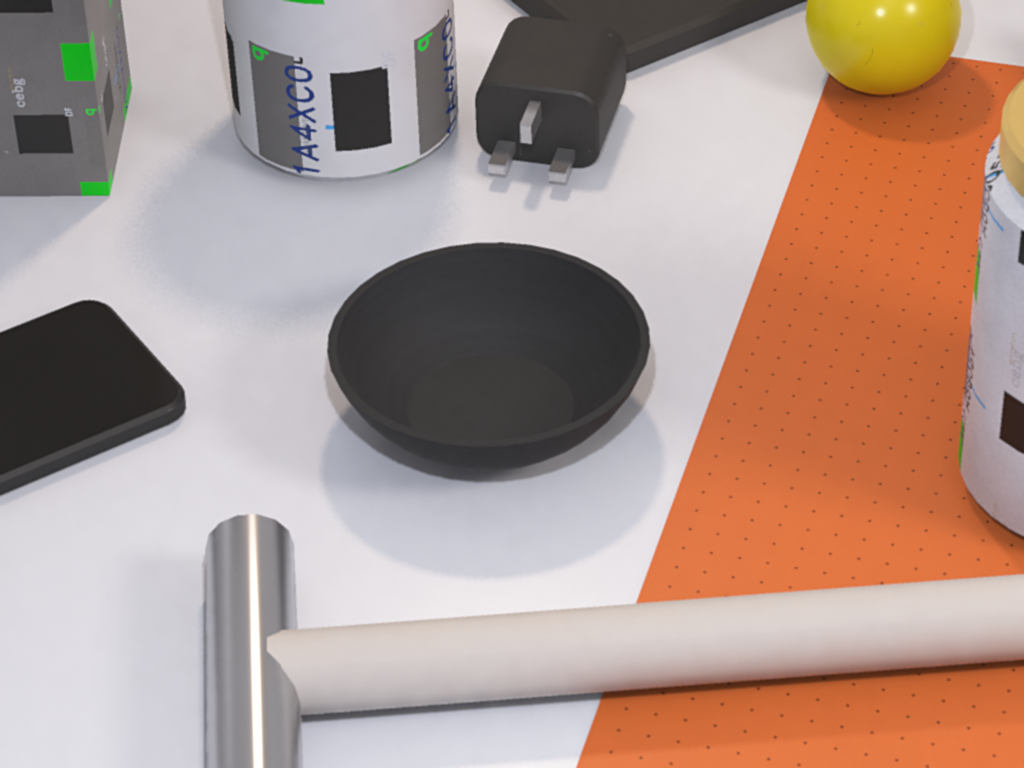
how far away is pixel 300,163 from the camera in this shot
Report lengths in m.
1.078 m.

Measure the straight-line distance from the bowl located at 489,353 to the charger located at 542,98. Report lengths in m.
0.115 m.

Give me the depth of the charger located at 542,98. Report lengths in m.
1.073 m.

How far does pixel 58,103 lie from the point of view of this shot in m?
1.058 m.

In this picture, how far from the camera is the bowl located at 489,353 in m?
1.004 m.

